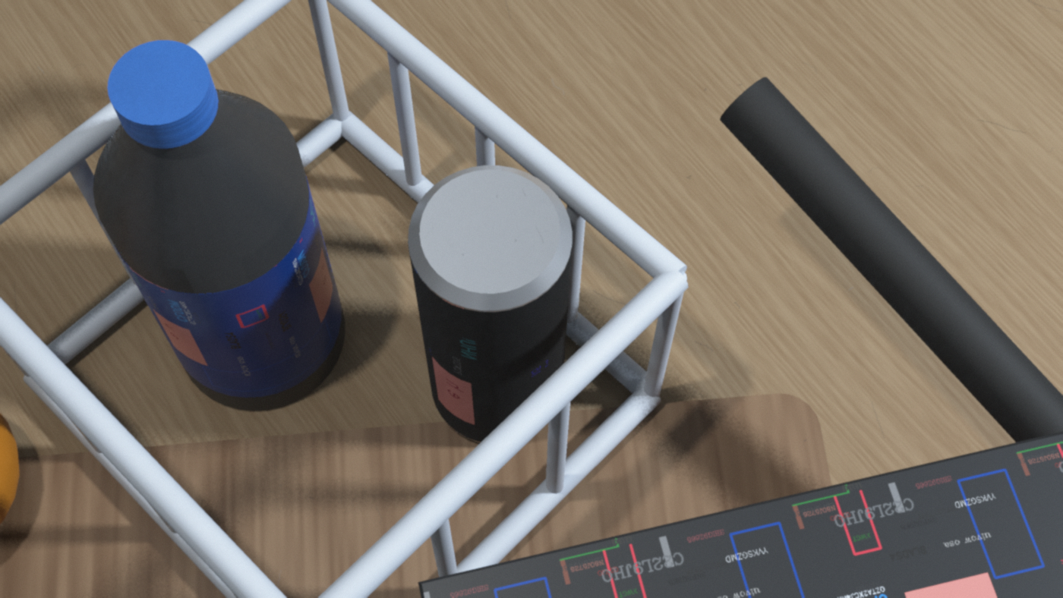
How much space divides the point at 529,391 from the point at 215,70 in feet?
0.763

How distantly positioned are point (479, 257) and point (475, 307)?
16 mm

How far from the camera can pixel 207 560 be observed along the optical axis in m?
0.430

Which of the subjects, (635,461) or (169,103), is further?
(635,461)

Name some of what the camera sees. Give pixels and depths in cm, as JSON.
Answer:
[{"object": "bottle", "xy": [218, 231], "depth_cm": 45.1}]

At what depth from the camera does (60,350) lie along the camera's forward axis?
571mm

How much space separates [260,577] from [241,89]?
0.281 m

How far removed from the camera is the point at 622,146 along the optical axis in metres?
0.627

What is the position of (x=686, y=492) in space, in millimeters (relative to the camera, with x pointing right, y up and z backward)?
(61, -76, -558)

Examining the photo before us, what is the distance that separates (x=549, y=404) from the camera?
1.476 feet

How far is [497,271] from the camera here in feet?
1.475

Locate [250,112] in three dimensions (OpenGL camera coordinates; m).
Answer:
(-0.091, 0.060, -0.461)

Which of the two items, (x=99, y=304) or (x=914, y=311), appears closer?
(x=914, y=311)

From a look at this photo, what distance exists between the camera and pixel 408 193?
609 mm

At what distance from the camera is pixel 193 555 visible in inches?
21.10

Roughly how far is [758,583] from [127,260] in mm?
249

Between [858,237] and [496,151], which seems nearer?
[858,237]

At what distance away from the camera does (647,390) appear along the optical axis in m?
0.559
